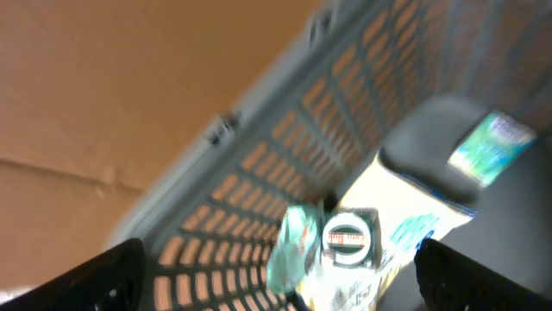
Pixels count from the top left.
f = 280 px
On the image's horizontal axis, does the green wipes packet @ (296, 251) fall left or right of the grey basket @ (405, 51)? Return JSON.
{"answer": "left"}

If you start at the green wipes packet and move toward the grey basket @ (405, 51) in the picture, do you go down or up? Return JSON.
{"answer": "up"}

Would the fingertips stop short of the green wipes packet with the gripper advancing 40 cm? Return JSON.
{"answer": false}

